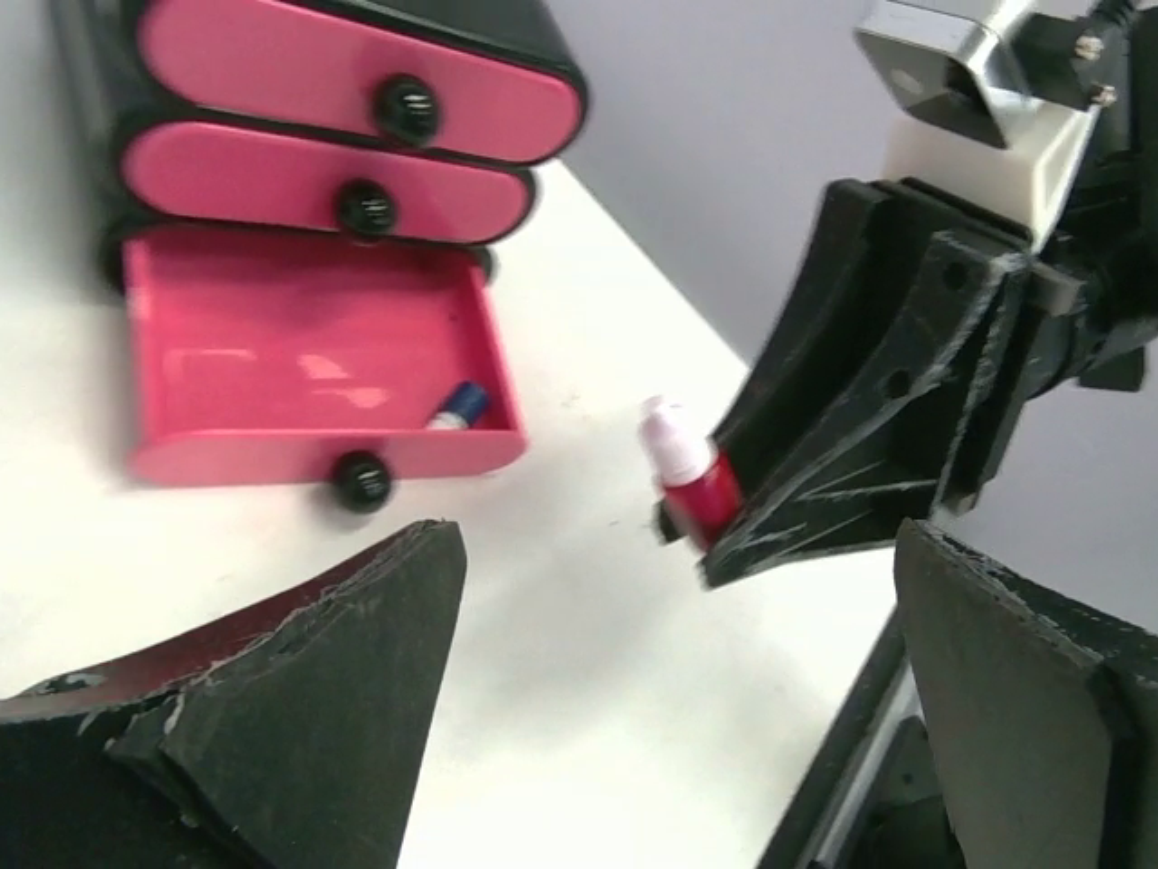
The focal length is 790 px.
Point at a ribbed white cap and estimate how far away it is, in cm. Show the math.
Location: (681, 451)
Endpoints: (647, 403), (697, 478)
Size in pixels = sqrt((697 - 647)^2 + (478 - 403)^2) = 90 px
True size ≈ 2.5 cm
Distance = focal length * true size / size in pixels = 790 * 2.5 / 90 = 21.9 cm
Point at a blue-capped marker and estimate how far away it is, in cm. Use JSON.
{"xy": [462, 408], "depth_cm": 41.8}
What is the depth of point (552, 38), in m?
0.360
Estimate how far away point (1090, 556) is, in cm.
64.7
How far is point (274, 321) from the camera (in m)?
0.401
